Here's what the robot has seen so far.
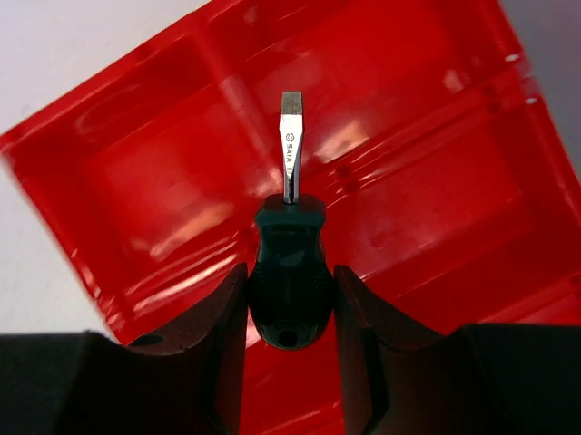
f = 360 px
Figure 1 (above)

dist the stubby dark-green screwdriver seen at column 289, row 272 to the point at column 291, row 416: 14 cm.
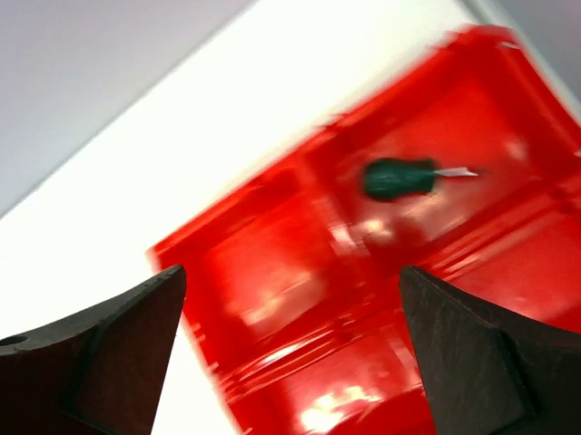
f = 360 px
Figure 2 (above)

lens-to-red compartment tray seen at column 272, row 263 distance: 33 cm.
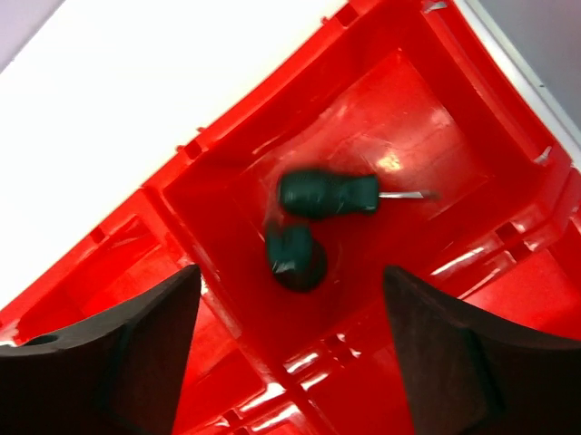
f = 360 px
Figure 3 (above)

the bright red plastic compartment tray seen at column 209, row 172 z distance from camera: 19 cm.
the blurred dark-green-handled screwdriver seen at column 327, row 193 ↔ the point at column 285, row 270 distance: 5 cm.
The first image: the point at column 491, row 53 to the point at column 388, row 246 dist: 15 cm.
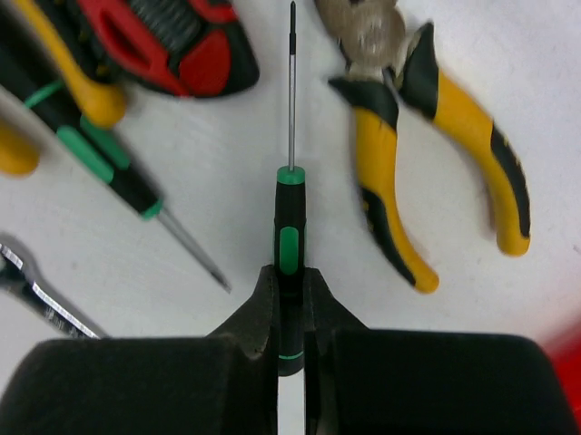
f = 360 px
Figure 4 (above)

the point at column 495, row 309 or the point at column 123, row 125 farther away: The point at column 495, row 309.
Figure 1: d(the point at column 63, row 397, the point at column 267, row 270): 9 cm.
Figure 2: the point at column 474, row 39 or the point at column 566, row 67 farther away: The point at column 566, row 67.
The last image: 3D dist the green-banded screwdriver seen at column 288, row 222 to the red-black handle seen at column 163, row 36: 7 cm.
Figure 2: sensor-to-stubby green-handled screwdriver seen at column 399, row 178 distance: 30 cm.
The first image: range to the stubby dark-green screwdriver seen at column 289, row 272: 13 cm.
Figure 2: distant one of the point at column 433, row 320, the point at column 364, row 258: The point at column 364, row 258.
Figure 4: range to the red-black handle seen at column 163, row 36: 9 cm.
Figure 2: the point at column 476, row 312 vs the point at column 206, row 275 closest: The point at column 476, row 312.
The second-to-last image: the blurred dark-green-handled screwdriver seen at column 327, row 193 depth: 21 cm.
